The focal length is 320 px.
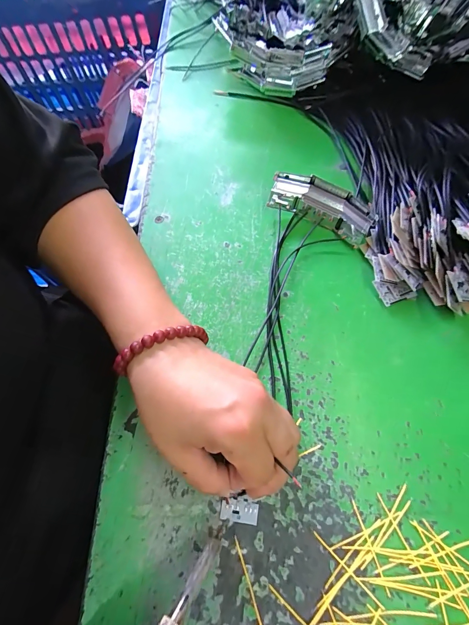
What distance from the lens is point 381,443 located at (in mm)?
230

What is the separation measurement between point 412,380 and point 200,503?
0.594 feet

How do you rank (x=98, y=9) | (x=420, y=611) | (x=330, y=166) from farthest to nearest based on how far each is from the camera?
1. (x=98, y=9)
2. (x=330, y=166)
3. (x=420, y=611)

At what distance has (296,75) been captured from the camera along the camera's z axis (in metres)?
0.373

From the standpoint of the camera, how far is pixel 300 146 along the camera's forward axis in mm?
373

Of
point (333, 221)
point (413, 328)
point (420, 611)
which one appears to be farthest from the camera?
point (333, 221)

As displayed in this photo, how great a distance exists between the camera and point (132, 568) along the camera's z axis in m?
0.207

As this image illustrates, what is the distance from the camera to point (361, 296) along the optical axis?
278mm

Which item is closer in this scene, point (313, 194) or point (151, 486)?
point (151, 486)

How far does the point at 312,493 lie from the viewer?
220 mm

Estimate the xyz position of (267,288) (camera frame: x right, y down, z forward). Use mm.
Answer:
(30, -21, 287)

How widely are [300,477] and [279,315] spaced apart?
12.3 cm

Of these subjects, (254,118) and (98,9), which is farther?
(98,9)

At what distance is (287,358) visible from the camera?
26.1cm

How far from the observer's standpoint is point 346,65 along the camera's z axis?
378mm

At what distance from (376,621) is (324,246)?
0.881 ft

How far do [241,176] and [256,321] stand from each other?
17.5 centimetres

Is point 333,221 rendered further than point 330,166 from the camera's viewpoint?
No

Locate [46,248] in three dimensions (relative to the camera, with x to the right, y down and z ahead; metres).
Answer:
(-0.143, -0.049, 0.244)

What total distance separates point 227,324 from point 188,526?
14.9 cm

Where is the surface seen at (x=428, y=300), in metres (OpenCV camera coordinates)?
(0.164, -0.010, 0.271)

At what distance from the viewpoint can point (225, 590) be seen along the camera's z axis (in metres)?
0.201

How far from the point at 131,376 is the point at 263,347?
110mm
